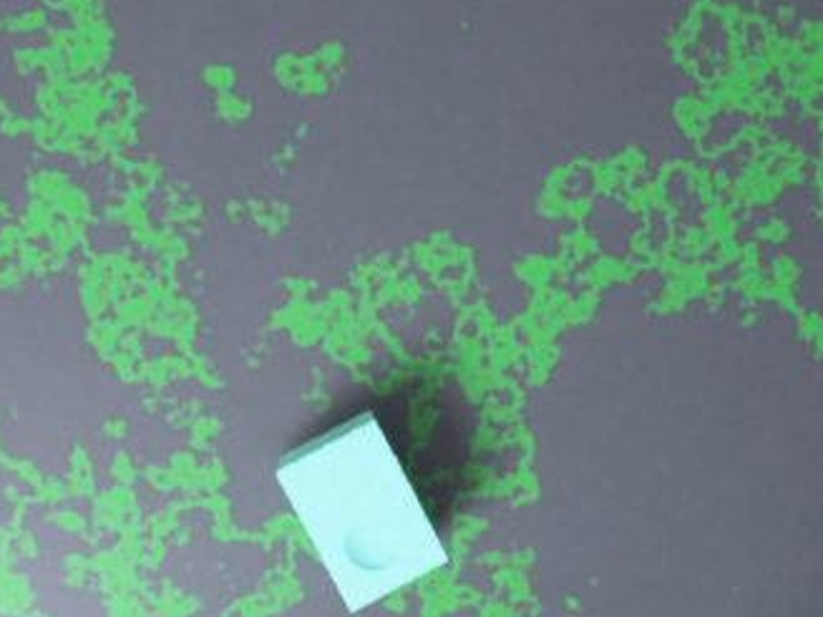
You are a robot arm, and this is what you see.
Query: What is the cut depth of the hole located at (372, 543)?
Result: approximately 0.3cm
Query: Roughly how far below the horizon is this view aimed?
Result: approximately 85 deg
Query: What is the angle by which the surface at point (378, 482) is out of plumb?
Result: approximately 90 deg
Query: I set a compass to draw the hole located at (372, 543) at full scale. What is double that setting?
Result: approximately 2.7cm
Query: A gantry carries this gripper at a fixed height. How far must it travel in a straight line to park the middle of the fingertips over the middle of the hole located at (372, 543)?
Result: approximately 6.3cm
